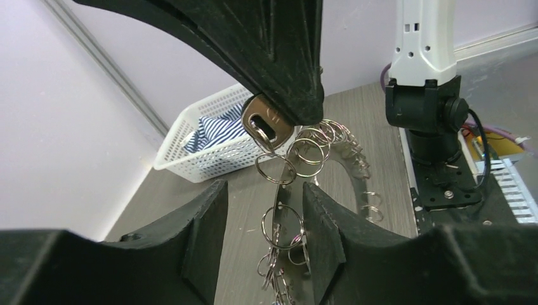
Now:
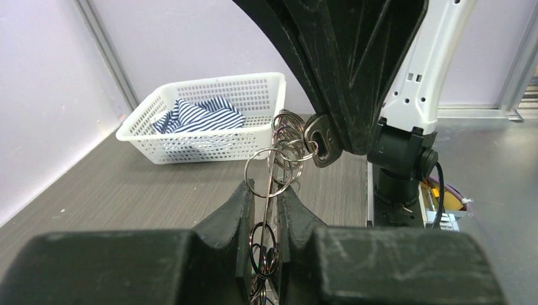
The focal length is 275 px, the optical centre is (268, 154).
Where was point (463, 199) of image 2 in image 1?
[517, 139]
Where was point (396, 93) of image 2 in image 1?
[398, 49]
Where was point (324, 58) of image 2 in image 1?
moved
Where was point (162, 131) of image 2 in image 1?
[194, 151]
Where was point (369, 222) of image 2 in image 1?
[412, 189]
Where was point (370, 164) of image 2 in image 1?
[401, 129]
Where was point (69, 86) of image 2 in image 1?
[107, 133]
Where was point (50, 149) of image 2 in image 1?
[106, 193]
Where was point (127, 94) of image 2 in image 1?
[158, 126]
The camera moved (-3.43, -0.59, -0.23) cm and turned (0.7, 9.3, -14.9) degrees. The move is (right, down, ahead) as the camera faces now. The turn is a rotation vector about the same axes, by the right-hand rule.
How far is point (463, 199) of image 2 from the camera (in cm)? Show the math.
Match in image 1: (517, 139)
Lens distortion: small
Corrected for the turn = (517, 139) rotated by (-0.7, -9.3, 14.9) degrees = (442, 196)
Shift in x = 442 - 463 = -21 px
Pixels from centre = 442 - 268 = 174 px
Depth = (focal length × move right - pixels from centre × move ahead) / shift = (275 × (-3.43) - 174 × (-0.23)) / (-21) = (-943.25 - (-40.02)) / (-21) = -903.23 / (-21) = 43.0 cm
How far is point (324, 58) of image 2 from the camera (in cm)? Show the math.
Match in image 1: it moved, so can't triangulate
Estimated depth ≈ 11.6 cm
